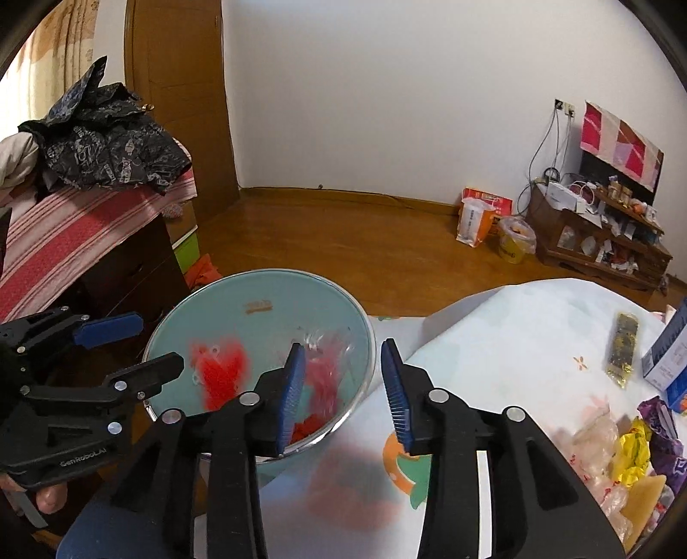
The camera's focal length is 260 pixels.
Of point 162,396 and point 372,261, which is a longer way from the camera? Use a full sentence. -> Between point 162,396 and point 372,261, the more distant from the lens is point 372,261.
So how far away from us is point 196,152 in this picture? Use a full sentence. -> Point 196,152 sits 1.53 meters from the camera.
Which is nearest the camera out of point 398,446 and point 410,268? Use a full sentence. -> Between point 398,446 and point 410,268, the one that comes first in depth is point 398,446.
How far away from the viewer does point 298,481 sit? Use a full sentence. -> The depth of point 298,481 is 0.13 meters.
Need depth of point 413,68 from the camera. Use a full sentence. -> The distance between the lens and point 413,68 is 1.24 meters.
